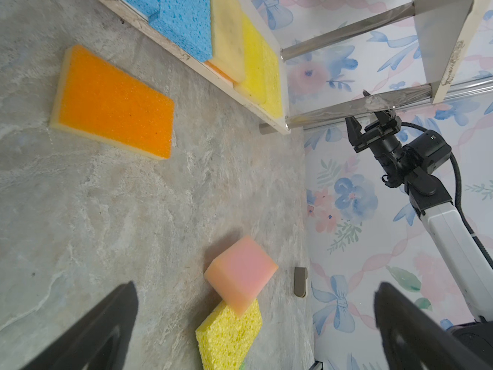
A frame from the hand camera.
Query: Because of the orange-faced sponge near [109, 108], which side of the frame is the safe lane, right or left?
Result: Right.
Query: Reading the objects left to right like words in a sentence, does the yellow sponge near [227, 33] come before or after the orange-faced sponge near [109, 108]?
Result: After.
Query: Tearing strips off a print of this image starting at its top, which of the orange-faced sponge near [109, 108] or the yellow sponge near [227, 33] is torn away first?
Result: The yellow sponge.
